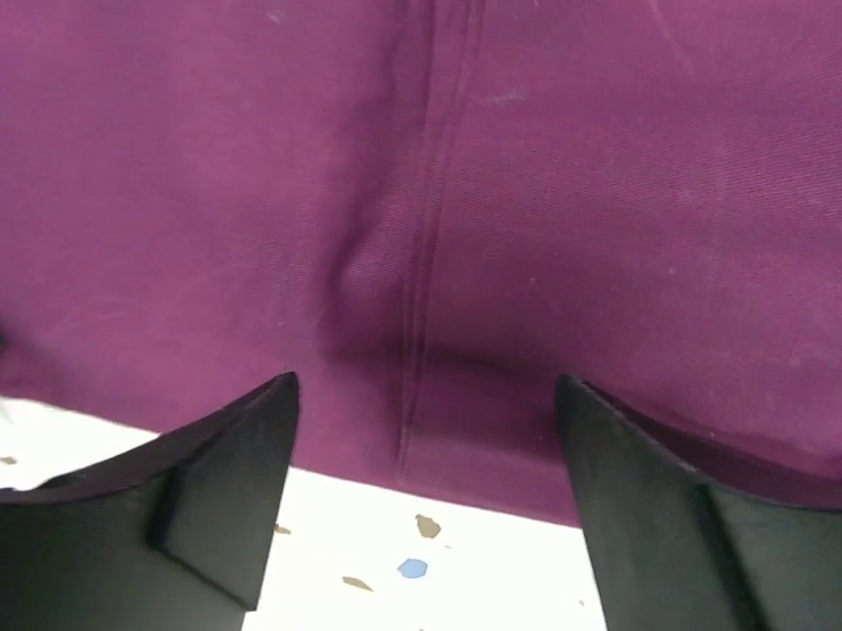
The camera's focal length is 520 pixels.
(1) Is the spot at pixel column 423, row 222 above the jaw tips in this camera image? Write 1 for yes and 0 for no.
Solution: 1.
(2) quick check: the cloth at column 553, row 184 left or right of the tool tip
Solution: The answer is right.
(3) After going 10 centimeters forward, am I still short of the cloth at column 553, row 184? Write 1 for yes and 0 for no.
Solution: 0
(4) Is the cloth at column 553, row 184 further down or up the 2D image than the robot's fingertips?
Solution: The cloth at column 553, row 184 is further up in the 2D image.
